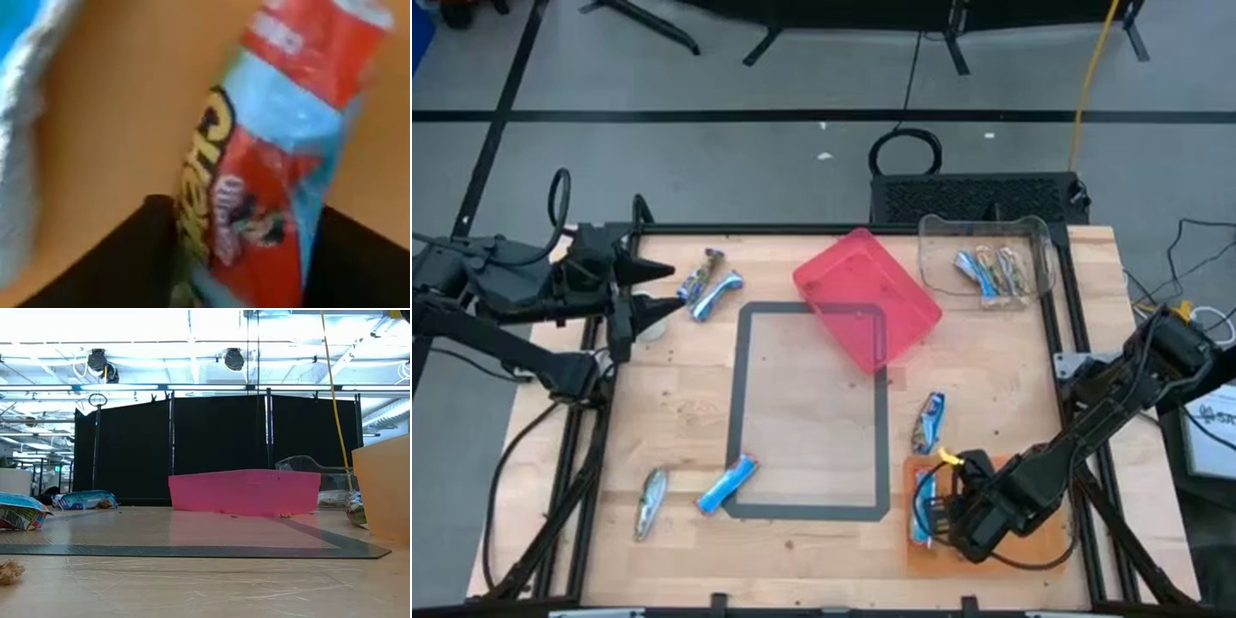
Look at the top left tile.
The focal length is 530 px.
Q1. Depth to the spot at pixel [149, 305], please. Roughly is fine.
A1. About 7 cm.

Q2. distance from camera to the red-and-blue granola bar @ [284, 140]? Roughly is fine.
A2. About 8 cm.

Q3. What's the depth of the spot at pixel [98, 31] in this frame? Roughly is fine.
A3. About 11 cm.

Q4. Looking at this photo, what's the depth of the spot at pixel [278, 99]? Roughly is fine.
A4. About 8 cm.

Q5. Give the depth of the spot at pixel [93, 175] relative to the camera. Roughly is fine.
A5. About 13 cm.

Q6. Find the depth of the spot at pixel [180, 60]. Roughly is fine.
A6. About 11 cm.

